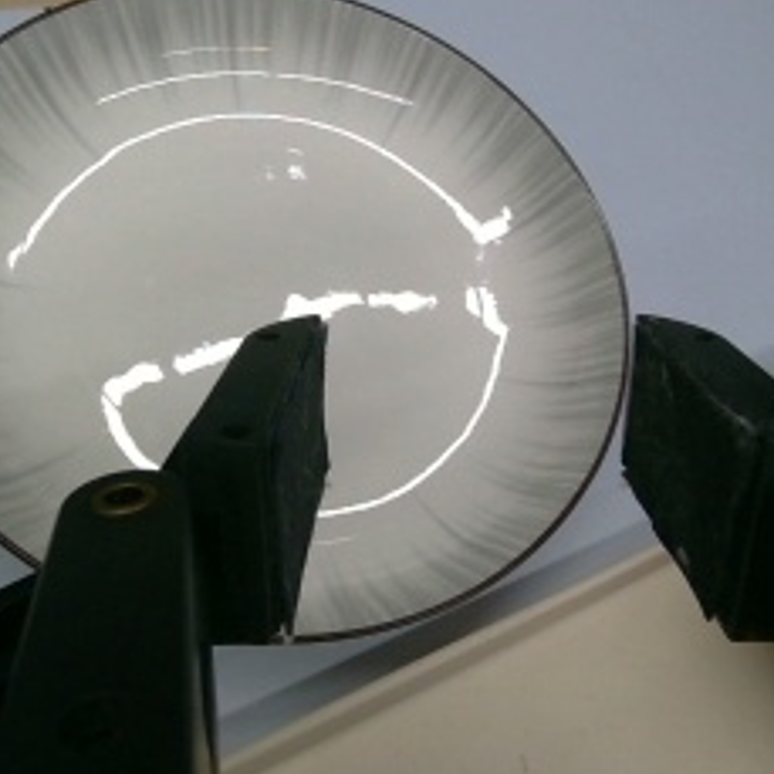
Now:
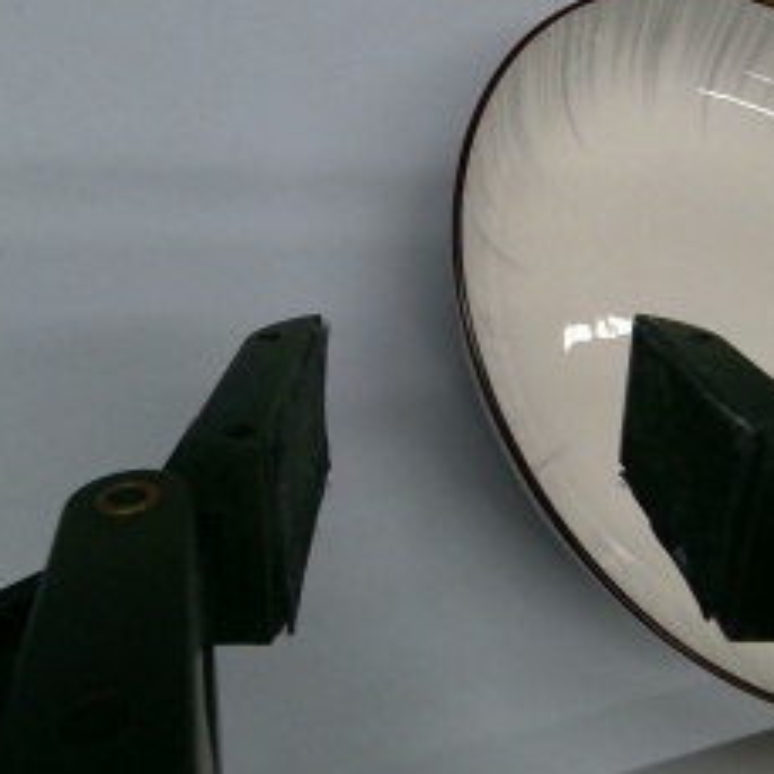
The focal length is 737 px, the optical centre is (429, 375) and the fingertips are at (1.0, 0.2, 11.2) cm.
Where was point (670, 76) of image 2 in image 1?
[185, 64]
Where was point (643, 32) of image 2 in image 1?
[129, 31]
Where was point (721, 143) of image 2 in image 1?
[263, 118]
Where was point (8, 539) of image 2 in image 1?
out of view
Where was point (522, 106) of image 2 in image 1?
out of view
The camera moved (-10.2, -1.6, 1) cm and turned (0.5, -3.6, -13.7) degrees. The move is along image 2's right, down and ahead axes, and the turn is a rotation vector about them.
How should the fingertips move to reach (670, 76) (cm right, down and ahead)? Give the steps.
In image 1: (185, 64)
Lens distortion: small
With the camera's turn undone = (185, 64) rotated by (-0.5, 3.6, 13.7) degrees = (313, 34)
Parallax in x = 313 - 670 = -357 px
Pixels from centre = 313 - 429 = -116 px
Depth = (focal length * move right - pixels from centre * move ahead) / parallax = (737 * (-10.2) - (-116) * 1) / (-357) = (-7517.4 - (-116)) / (-357) = -7401.4 / (-357) = 20.7 cm
Right of the camera = (x - centre x) * depth / focal length = (670 - 429) * 20.7 / 737 = 6.8 cm
Down from the camera = (y - centre y) * depth / focal length = (76 - 375) * 20.7 / 737 = -8.4 cm
From the fingertips = (right, down, depth) - fingertips = (6.8, -8.4, 20.7) - (1.0, 0.2, 11.2) = (5.8, -8.6, 9.5) cm
Between the fingers? no
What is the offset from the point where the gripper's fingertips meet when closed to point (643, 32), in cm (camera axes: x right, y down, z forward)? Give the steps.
In image 1: (129, 31)
Lens distortion: small
With the camera's turn undone = (129, 31) rotated by (-0.5, 3.6, 13.7) degrees = (269, -9)
Parallax in x = 269 - 643 = -374 px
Pixels from centre = 269 - 429 = -160 px
Depth = (focal length * move right - pixels from centre * move ahead) / parallax = (737 * (-10.2) - (-160) * 1) / (-374) = (-7517.4 - (-160)) / (-374) = -7357.4 / (-374) = 19.7 cm
Right of the camera ~ 5.8 cm
Down from the camera ~ -9.3 cm
From the fingertips = (right, down, depth) - fingertips = (5.8, -9.3, 19.7) - (1.0, 0.2, 11.2) = (4.8, -9.5, 8.5) cm
Between the fingers? no
